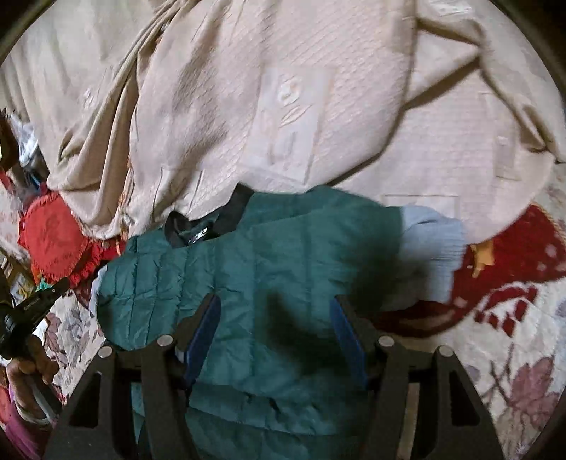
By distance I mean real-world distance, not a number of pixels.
Distance (pixel (x=400, y=193), pixel (x=292, y=152)) = 15.8 cm
pixel (x=163, y=167) farther than pixel (x=346, y=202) by = 9.1 cm
deeper object, pixel (x=374, y=101) vs pixel (x=400, y=193) = Pixel (x=400, y=193)
proximity winner pixel (x=418, y=339) vs pixel (x=279, y=139) = Pixel (x=418, y=339)
pixel (x=292, y=152) distance to camera = 27.0 cm
point-to-point distance pixel (x=374, y=101)–pixel (x=346, y=202) = 12.8 cm
measured distance pixel (x=279, y=139) to pixel (x=163, y=167) = 19.6 cm
